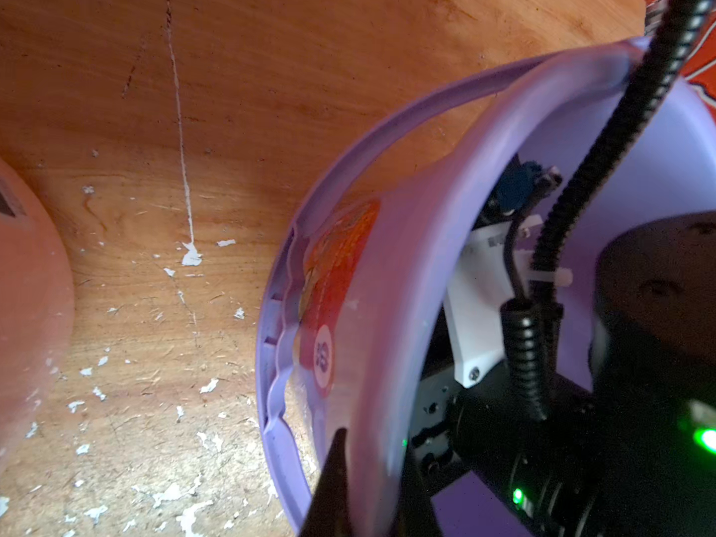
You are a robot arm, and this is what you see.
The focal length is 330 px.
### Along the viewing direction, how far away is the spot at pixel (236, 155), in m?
About 0.213 m.

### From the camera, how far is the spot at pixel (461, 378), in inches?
6.1 in, roughly.

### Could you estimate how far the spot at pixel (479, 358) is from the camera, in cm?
Roughly 15.0 cm from the viewpoint.

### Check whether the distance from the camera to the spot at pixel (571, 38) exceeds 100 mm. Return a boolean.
True

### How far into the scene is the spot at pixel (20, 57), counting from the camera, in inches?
I'd estimate 6.5 in.

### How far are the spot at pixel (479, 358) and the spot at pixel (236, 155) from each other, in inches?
Roughly 7.1 in.

